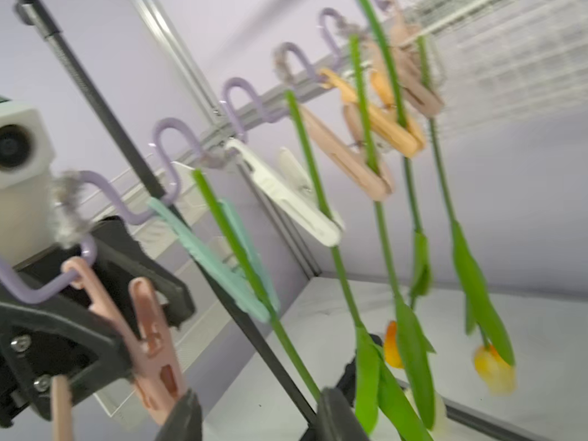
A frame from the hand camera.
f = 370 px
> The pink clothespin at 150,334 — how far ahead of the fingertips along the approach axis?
Around 6.3 cm forward.
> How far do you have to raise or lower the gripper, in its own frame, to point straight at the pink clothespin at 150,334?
It's 4.0 cm down.
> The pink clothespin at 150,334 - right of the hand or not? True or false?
False.
